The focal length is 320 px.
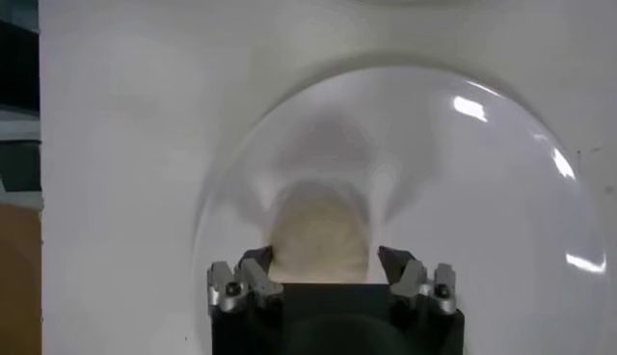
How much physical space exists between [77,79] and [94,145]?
55mm

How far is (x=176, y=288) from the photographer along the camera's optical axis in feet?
0.82

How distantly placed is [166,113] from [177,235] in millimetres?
98

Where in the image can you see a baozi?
[318, 237]

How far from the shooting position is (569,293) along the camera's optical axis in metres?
0.24

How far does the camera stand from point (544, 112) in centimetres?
26.2

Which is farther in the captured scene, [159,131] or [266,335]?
[159,131]

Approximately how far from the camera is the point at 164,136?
25.2cm

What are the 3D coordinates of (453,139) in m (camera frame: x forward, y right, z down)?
(0.244, 0.110, -0.031)

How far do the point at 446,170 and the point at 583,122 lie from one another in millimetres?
128

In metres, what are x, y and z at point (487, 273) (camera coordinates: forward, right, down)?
(0.252, 0.141, 0.076)

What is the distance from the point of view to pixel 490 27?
26.2 cm

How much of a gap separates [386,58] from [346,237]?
0.15 meters

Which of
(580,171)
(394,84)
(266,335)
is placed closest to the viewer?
(266,335)

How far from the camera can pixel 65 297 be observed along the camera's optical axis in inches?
9.71

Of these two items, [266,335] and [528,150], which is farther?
[528,150]

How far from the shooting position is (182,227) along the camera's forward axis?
25.0 centimetres

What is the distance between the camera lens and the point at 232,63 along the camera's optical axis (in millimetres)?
254
